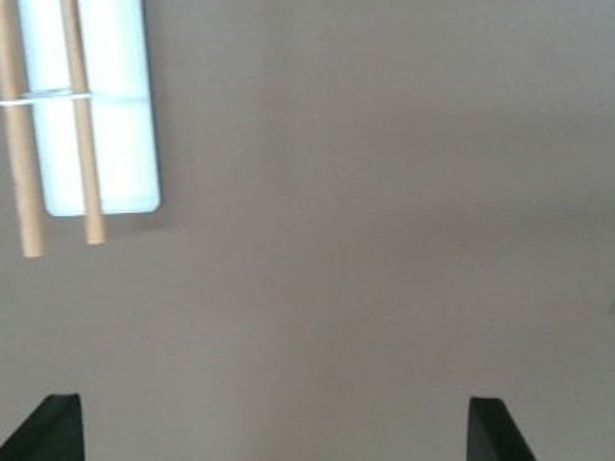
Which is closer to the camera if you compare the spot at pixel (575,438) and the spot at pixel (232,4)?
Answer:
spot at pixel (232,4)
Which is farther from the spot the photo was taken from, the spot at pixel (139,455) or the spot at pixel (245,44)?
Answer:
spot at pixel (139,455)
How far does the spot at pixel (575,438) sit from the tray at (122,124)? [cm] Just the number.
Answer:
55.9
